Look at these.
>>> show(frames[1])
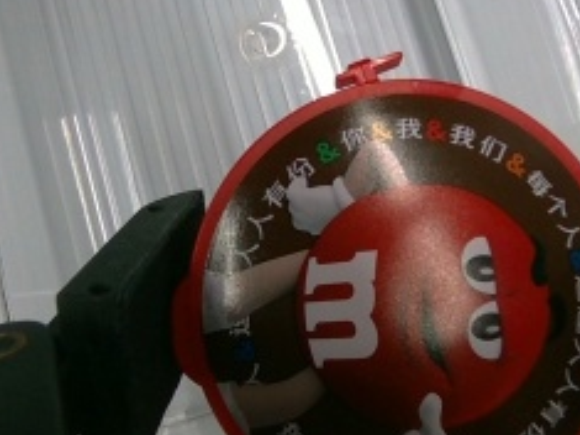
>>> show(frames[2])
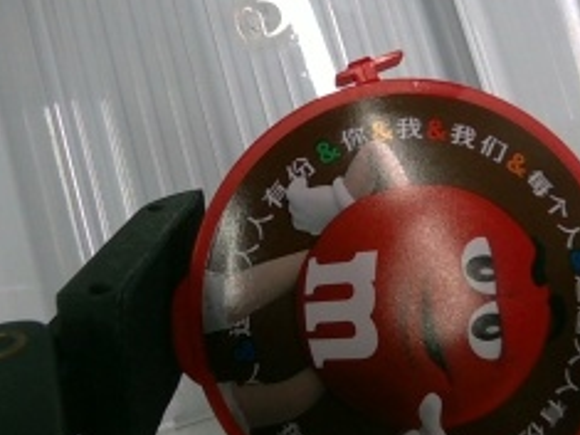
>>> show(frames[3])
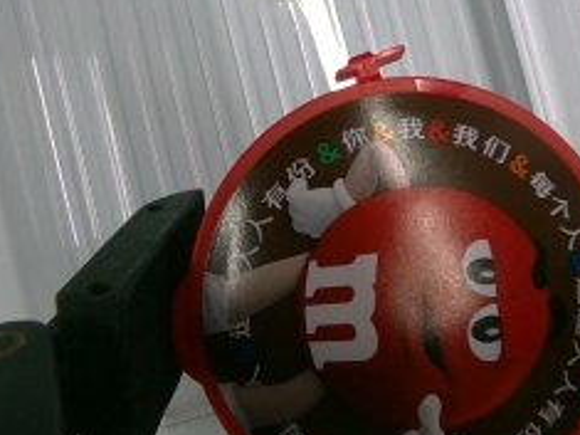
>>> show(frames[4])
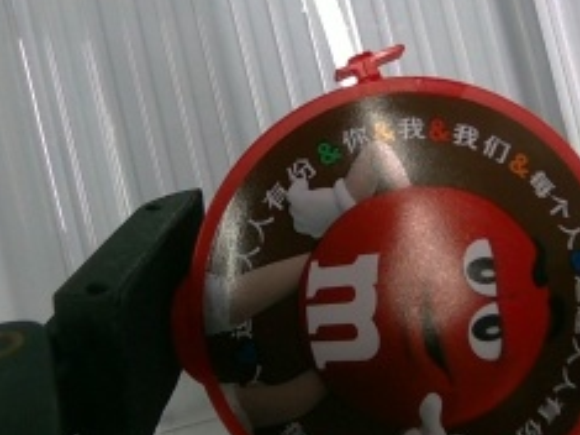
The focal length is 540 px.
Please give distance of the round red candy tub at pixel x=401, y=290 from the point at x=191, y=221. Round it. approx. 0.04 m
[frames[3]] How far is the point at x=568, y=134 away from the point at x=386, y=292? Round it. approx. 0.13 m
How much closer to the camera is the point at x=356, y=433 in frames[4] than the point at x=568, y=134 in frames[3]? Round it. 0.10 m
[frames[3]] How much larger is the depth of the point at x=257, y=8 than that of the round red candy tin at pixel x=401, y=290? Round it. approx. 0.10 m
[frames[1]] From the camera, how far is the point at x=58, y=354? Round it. approx. 0.07 m
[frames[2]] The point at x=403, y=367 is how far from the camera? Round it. approx. 0.07 m
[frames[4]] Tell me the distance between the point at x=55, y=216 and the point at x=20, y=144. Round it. approx. 0.02 m
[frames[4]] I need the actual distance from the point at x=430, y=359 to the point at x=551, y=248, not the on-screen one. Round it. approx. 0.02 m
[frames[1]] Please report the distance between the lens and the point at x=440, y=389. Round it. approx. 0.07 m
